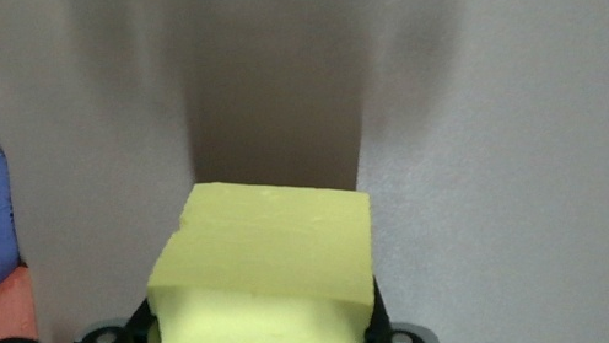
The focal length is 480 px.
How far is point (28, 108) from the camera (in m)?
0.201
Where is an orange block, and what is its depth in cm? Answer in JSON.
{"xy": [4, 314], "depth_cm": 21.5}
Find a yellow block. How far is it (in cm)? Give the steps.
Location: (260, 287)
Opposite edges: (150, 302), (372, 302)
Size in pixels = 372 - 150 = 222 px
Physical size ≈ 5.8 cm
Distance from the camera = focal length * physical size / size in pixels = 480 * 5.8 / 222 = 12.5 cm
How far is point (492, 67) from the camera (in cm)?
17.6
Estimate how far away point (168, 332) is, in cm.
12.6
